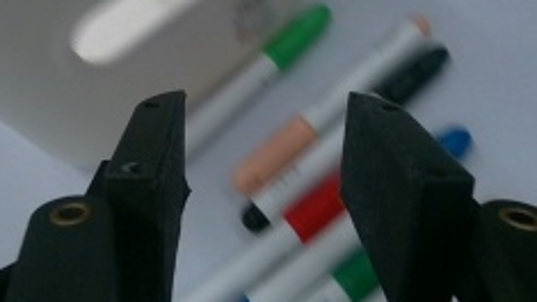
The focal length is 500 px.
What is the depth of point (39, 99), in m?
0.191
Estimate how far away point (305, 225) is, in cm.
22.4
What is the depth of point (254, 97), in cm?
26.9
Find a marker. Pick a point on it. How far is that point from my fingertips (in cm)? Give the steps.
Where the fingertips would meet: pixel (256, 123), depth ~ 11.2 cm
Marker: pixel (407, 40), depth ~ 26.1 cm
Forward = object depth - fingertip depth = 26.1 - 11.2 = 14.9 cm
Right of the fingertips ~ 9.2 cm
Down from the fingertips ~ -3.5 cm
Distance = sqrt(forward**2 + right**2 + down**2) = sqrt(14.9**2 + 9.2**2 + (-3.5)**2) = 17.9 cm
